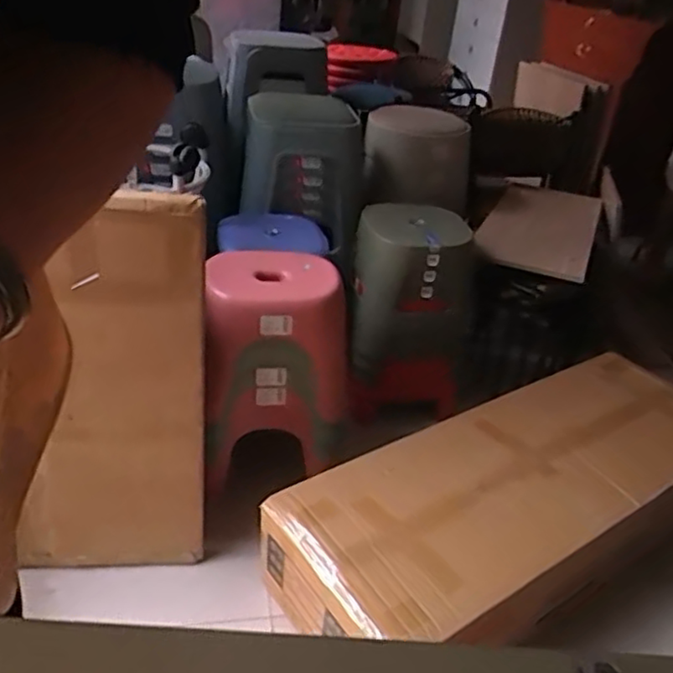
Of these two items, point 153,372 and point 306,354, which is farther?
point 306,354

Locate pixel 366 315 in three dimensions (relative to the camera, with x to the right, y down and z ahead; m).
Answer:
(0.076, -0.053, 1.687)

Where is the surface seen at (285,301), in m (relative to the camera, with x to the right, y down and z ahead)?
(-0.102, -0.070, 1.325)

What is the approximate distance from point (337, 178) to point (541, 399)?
77.5 cm

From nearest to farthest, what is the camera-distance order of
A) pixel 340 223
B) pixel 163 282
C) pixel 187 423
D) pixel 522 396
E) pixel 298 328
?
pixel 163 282
pixel 187 423
pixel 298 328
pixel 522 396
pixel 340 223

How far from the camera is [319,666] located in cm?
13.4

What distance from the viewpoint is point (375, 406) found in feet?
5.616

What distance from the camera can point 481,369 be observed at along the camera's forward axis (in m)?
1.854

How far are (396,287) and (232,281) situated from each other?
432 mm

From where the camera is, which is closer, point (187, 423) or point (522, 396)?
point (187, 423)

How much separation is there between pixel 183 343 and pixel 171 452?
0.663 feet

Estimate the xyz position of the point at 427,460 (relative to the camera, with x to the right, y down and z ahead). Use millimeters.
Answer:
(198, 271, 1462)

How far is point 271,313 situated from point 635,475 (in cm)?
79.1

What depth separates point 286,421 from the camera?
1.422m

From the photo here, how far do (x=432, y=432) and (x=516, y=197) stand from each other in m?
1.209

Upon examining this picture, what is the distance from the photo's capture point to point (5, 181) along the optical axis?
0.734ft

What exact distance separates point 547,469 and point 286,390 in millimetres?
564

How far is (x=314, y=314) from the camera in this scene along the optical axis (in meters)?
1.299

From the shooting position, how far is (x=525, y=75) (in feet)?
7.642

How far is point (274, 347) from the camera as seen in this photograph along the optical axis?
4.335 ft

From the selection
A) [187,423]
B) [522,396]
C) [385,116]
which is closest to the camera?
[187,423]

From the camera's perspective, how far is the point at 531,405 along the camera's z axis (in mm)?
1528

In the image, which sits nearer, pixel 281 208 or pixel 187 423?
pixel 187 423
